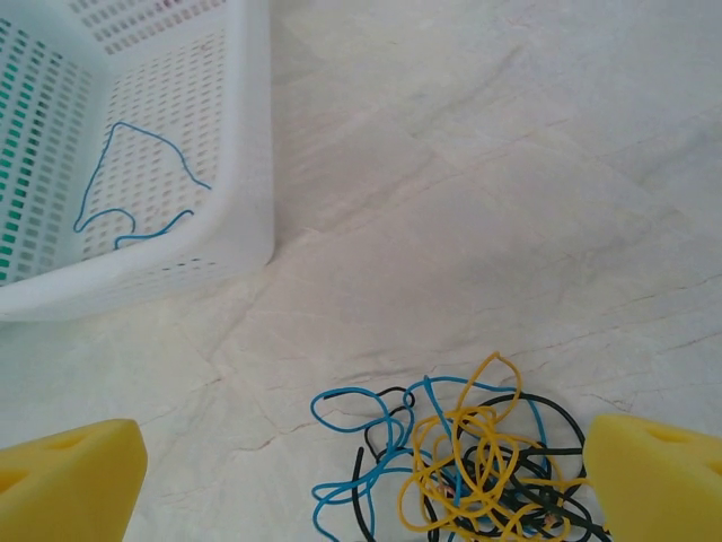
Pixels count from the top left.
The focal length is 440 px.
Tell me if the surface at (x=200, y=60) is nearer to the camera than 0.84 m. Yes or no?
Yes.
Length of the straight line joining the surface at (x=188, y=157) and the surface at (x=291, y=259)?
Just about 140 mm.
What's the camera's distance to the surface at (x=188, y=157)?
360 mm.
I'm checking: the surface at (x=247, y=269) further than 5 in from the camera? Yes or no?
Yes.
